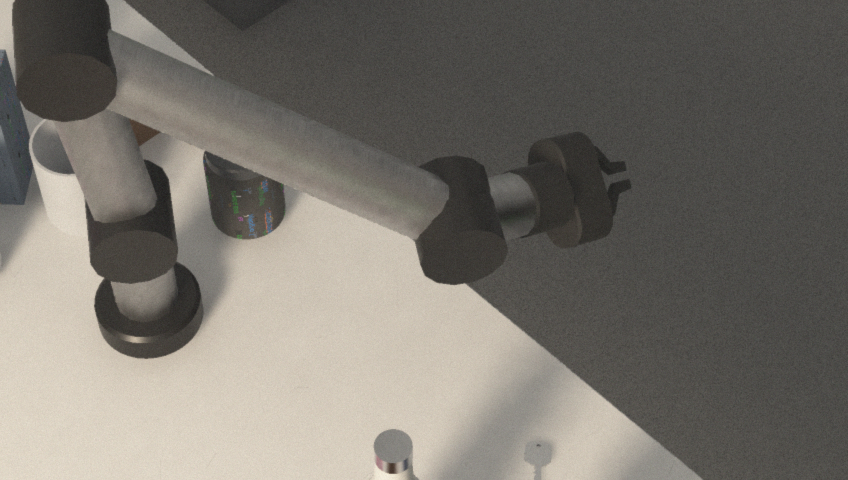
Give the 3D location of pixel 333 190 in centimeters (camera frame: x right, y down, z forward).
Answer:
(-7.6, -4.2, 139.7)

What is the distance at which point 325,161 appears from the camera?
138.3cm

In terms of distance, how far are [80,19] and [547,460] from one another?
22.91 inches

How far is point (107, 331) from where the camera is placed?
1.578m

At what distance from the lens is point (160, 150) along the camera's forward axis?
175.4 cm

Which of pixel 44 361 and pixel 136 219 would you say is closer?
pixel 136 219

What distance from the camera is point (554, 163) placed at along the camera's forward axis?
1.525 metres

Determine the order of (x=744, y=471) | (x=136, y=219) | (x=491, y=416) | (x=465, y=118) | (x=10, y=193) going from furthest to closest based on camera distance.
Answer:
(x=465, y=118), (x=744, y=471), (x=10, y=193), (x=491, y=416), (x=136, y=219)

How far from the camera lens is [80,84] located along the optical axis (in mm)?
1295

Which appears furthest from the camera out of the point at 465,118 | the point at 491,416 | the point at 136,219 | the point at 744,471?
the point at 465,118

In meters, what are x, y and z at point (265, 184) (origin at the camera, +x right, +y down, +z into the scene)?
(-0.154, -0.054, 1.620)

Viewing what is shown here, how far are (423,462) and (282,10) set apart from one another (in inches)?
58.63

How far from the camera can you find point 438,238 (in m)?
1.415

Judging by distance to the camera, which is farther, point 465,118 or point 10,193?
point 465,118

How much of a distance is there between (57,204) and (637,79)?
4.450ft

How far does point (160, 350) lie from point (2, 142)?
26.2 cm

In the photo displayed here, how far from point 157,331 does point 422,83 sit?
1.270 m

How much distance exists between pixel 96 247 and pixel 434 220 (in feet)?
0.978

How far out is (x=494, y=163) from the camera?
2.665 m

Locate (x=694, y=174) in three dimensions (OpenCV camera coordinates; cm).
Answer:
(43.1, -10.4, 265.3)

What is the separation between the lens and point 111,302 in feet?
5.225

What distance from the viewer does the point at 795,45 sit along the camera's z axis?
282.6cm
